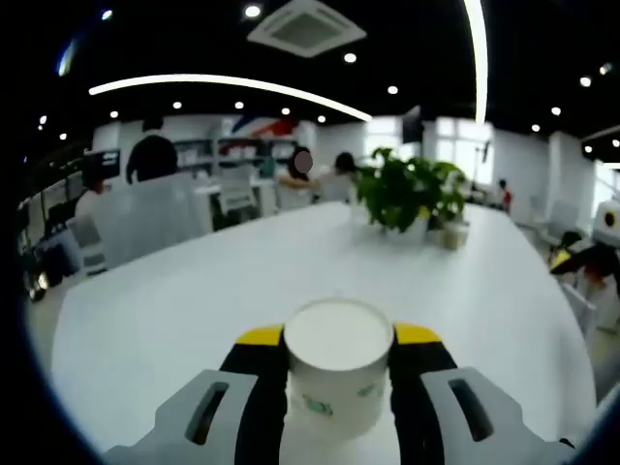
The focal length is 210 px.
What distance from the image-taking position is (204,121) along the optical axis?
3.63 meters

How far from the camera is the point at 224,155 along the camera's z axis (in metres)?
4.21

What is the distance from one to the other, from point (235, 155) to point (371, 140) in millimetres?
3870

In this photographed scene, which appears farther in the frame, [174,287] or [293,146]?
[293,146]

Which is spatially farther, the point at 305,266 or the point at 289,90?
the point at 289,90

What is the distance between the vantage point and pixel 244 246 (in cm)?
61.3

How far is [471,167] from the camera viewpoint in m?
4.14

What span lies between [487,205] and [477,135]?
2867 mm

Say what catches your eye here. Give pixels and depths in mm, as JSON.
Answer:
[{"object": "tabletop", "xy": [242, 282], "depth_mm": 425}, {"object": "green potted plant", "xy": [406, 191], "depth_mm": 518}]

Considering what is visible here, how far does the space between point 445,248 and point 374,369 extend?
639 millimetres

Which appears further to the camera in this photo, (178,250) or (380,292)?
(178,250)

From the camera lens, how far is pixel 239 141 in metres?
4.42

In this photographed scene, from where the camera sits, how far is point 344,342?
0.279 feet

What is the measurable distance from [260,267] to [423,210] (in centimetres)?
48.4

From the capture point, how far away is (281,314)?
0.34 meters

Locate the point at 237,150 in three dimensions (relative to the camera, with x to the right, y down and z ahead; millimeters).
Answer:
(-2285, -2148, 4384)

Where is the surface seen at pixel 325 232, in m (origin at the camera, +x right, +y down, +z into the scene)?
(-0.021, -0.022, 0.748)

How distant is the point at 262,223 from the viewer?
2.808 ft
